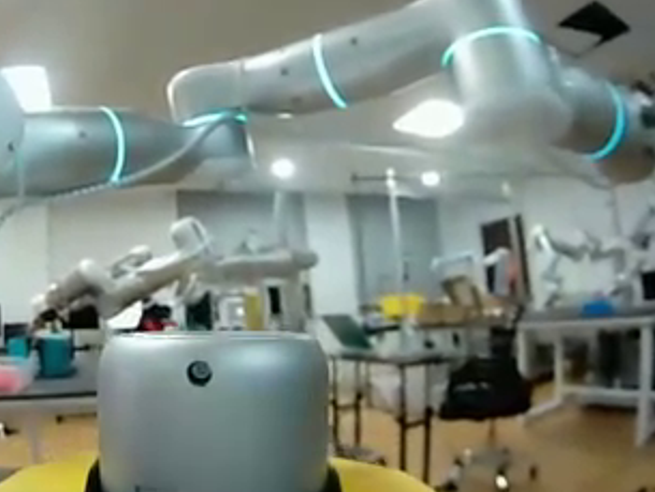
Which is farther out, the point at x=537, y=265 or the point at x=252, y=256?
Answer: The point at x=537, y=265.
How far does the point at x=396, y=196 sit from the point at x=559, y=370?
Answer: 2.50 metres.
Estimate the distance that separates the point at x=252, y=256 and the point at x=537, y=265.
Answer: 2.47 metres.
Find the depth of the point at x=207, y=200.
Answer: 4.94 metres.
